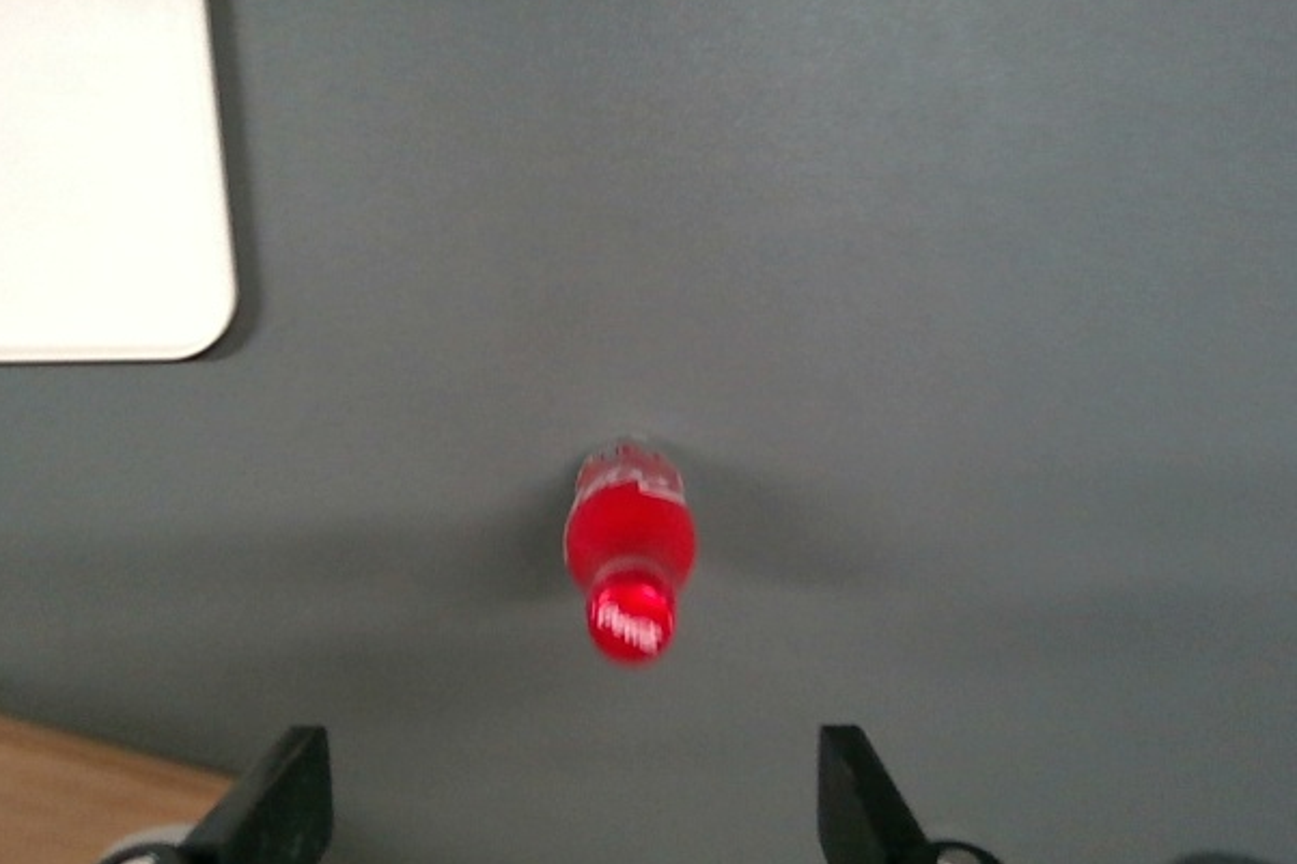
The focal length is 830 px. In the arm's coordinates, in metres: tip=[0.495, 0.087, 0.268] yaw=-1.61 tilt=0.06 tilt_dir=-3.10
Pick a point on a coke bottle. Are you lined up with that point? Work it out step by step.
Coke bottle: pixel (625, 550)
Going straight down, the gripper lands at: (589, 529)
Gap right in the picture ≈ 0.013 m
Gap up in the picture ≈ 0.000 m
Picture right, in the arm's axes = (cos(yaw), sin(yaw)) = (cos(-1.61), sin(-1.61)) = (-0.039, -0.999)
Picture up, in the arm's axes = (-sin(yaw), cos(yaw)) = (0.999, -0.039)
Move = gap right · picture right + gap up · picture up = 0.013 · (-0.039, -0.999) + 0.000 · (0.999, -0.039) = (-0.001, -0.013) m
New position = tip + move = (0.495, 0.087) + (-0.001, -0.013) = (0.494, 0.074) m
Distance to move = √((-0.001)² + (-0.013)²) = 0.013 m
Lined up (within 0.02 m)? 0.013 < 0.02, so yes
